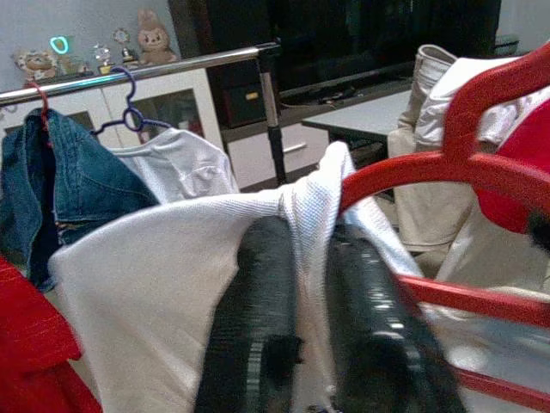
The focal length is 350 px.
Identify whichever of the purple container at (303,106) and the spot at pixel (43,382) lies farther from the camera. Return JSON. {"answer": null}
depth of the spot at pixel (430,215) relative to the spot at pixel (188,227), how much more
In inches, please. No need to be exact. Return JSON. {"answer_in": 21}
